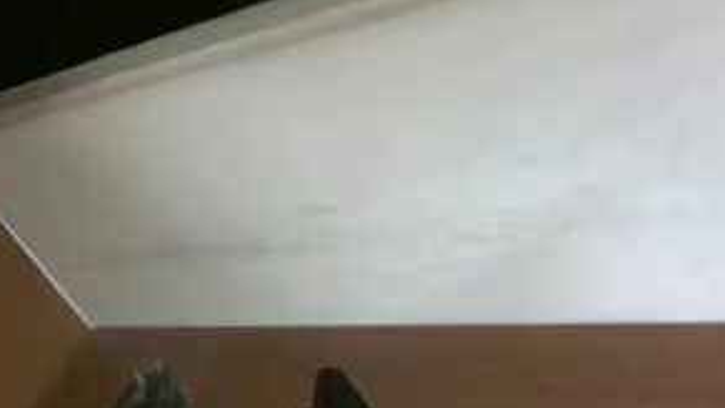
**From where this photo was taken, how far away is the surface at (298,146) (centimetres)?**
Approximately 80.0 centimetres.

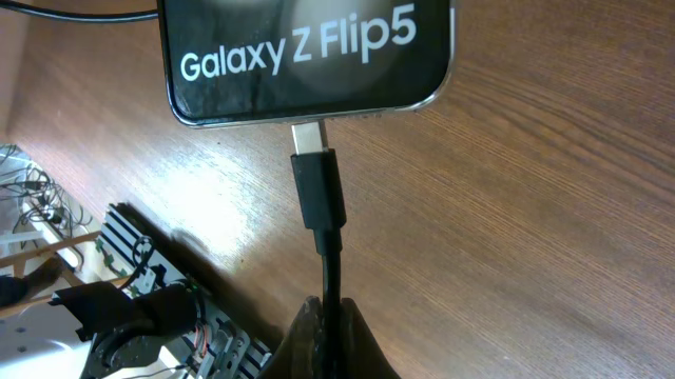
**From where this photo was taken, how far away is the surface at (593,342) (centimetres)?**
Approximately 27.5 centimetres.

